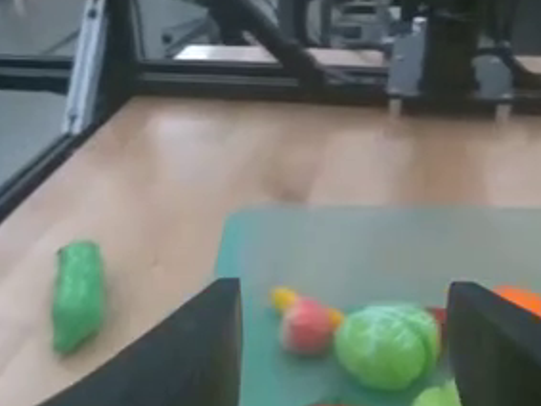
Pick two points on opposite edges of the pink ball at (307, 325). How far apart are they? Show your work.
Real size ≈ 2.9 cm
Endpoints: (302, 352), (312, 301)
Size in the image = √((312 - 302)² + (352 - 301)²) = 52 px
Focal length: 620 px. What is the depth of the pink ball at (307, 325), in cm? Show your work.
Depth = focal length · real size / size in the image = 620 · 2.9 / 52 = 34.6 cm
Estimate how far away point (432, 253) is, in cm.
36.5
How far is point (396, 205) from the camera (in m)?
0.488
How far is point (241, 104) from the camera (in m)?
0.673
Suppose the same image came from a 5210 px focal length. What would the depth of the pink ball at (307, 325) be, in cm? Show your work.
Depth = focal length · real size / size in the image = 5210 · 2.9 / 52 = 290.6 cm
